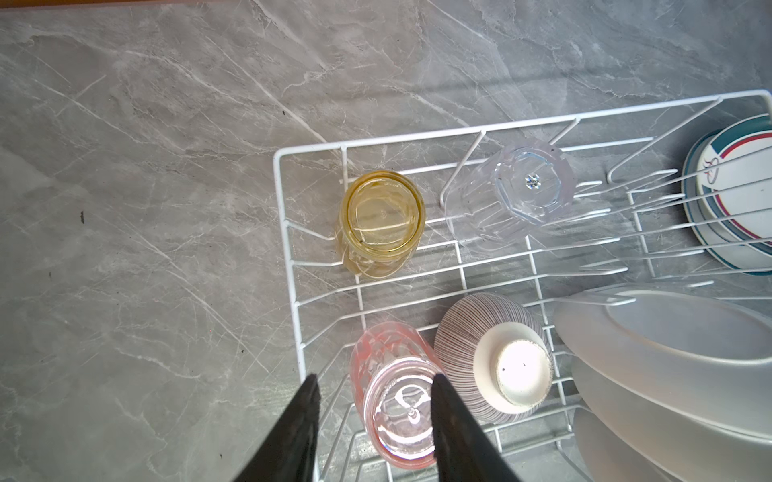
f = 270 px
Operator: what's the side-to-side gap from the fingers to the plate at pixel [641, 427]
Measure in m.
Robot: Lining my fingers up with the plate at pixel [641, 427] takes a sideways move of 0.205 m right.
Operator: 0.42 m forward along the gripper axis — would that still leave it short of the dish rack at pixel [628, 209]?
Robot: No.
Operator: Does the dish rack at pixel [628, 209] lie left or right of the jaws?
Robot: The lateral correction needed for the dish rack at pixel [628, 209] is to the right.
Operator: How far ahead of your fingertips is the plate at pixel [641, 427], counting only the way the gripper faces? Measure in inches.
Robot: The fingertips would draw even with the plate at pixel [641, 427] after a forward move of 2.4 in.
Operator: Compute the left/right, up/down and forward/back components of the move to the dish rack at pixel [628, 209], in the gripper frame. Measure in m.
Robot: The hand-frame displacement from the fingertips to the dish rack at pixel [628, 209] is 0.325 m right, 0.038 m down and 0.256 m forward.
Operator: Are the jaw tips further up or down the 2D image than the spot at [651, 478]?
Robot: In the 2D image, the jaw tips appear further up.
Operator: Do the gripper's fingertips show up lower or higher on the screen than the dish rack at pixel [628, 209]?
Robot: The gripper's fingertips are lower in the picture.
